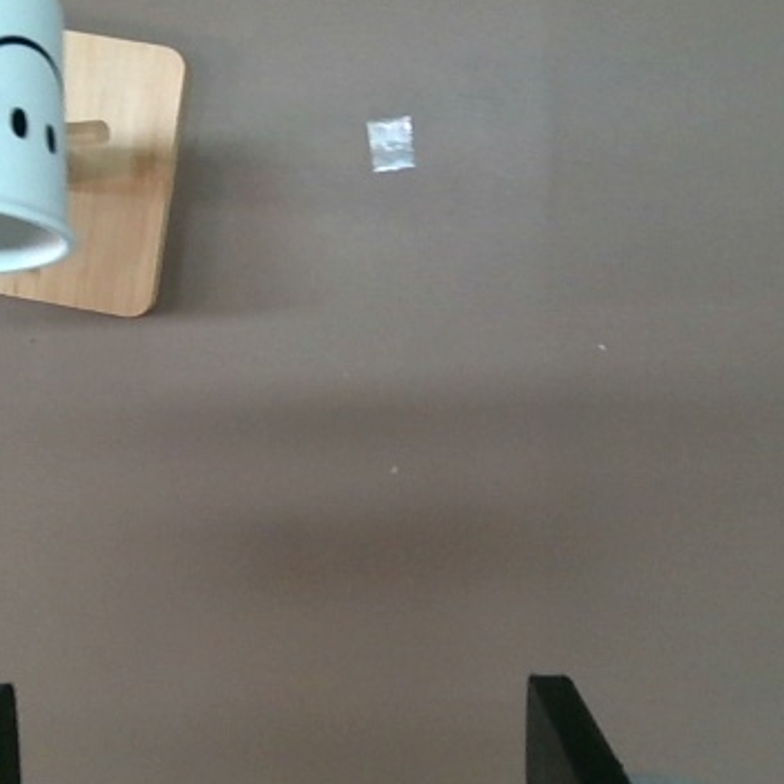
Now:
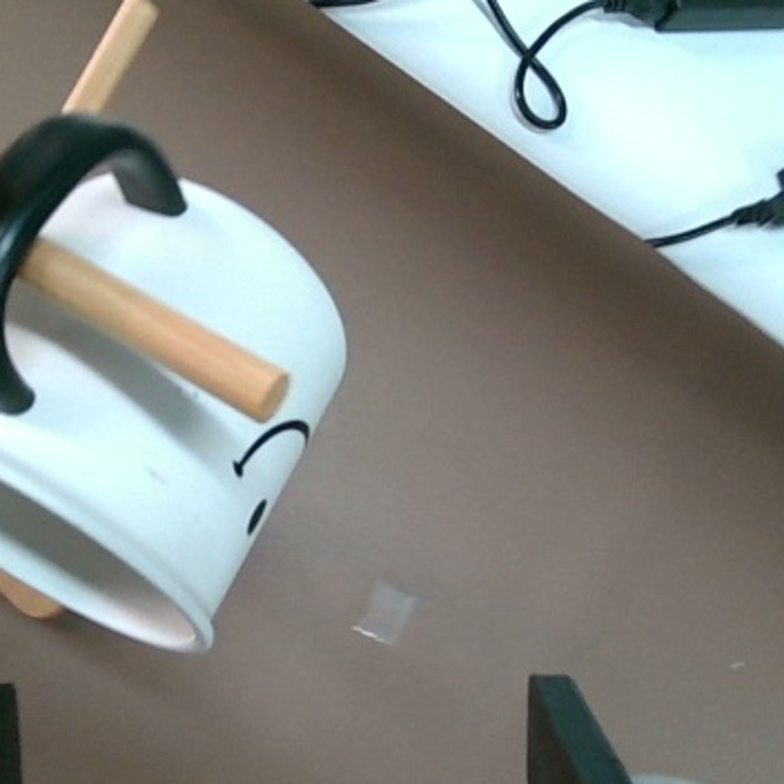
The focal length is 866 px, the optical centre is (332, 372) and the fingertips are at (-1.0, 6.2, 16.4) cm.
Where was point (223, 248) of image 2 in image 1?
out of view
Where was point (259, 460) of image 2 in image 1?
out of view
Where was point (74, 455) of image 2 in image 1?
out of view
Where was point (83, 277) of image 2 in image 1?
out of view
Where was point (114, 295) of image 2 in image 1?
out of view
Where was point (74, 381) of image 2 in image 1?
out of view
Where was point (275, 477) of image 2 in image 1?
[16, 88]
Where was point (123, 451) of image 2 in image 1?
out of view
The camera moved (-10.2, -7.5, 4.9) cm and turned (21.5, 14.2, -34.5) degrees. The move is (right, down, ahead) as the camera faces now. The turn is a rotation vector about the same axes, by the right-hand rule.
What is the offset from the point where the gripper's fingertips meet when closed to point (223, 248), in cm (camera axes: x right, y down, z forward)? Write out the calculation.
Same point in image 1: out of view, so can't triangulate
Depth by eye ≈ 19.2 cm
Right of the camera = (x - centre x) * depth / focal length = (223 - 332) * 19.2 / 866 = -2.4 cm
Down from the camera = (y - centre y) * depth / focal length = (248 - 372) * 19.2 / 866 = -2.7 cm
From the fingertips = (right, down, depth) - fingertips = (-2.4, -2.7, 19.2) - (-1.0, 6.2, 16.4) = (-1.4, -8.9, 2.8) cm
Between the fingers? no
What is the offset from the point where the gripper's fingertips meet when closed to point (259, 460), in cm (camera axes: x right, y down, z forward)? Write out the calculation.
Same point in image 1: out of view, so can't triangulate
Depth by eye ≈ 19.2 cm
Right of the camera = (x - centre x) * depth / focal length = (259 - 332) * 19.2 / 866 = -1.6 cm
Down from the camera = (y - centre y) * depth / focal length = (460 - 372) * 19.2 / 866 = 2.0 cm
From the fingertips = (right, down, depth) - fingertips = (-1.6, 2.0, 19.2) - (-1.0, 6.2, 16.4) = (-0.6, -4.2, 2.8) cm
Between the fingers? no
